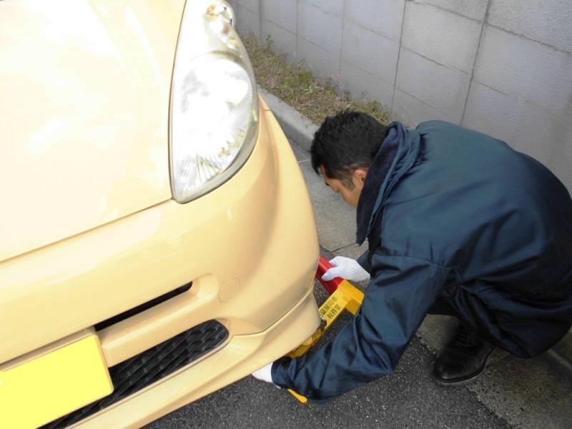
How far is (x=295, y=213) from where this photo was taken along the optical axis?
1.42 meters

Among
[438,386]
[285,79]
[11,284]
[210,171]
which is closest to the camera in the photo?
[11,284]

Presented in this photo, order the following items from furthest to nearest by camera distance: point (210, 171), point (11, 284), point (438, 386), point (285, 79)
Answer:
point (285, 79), point (438, 386), point (210, 171), point (11, 284)

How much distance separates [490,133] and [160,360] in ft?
6.27

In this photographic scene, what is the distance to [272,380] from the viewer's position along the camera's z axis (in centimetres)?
158

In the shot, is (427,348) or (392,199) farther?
(427,348)

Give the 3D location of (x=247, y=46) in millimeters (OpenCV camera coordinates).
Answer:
(-311, -1338, 4289)

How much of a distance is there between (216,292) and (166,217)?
0.73 ft

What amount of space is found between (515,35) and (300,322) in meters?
1.60

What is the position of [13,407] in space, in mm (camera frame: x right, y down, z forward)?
(-560, 397, 1103)

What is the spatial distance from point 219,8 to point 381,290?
96cm

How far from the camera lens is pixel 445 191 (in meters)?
1.37

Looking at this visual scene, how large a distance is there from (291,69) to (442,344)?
7.97ft

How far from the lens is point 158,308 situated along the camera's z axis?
1222 millimetres

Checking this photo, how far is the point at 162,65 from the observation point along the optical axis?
52.5 inches

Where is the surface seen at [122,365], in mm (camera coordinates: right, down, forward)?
(-393, 362, 1292)

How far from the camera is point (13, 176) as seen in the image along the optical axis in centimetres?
112

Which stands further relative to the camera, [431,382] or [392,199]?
[431,382]

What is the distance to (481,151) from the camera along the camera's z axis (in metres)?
1.50

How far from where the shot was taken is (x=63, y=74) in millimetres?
1293

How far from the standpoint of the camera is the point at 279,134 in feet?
5.08

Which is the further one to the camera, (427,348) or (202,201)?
(427,348)

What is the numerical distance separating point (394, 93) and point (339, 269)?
1432 mm
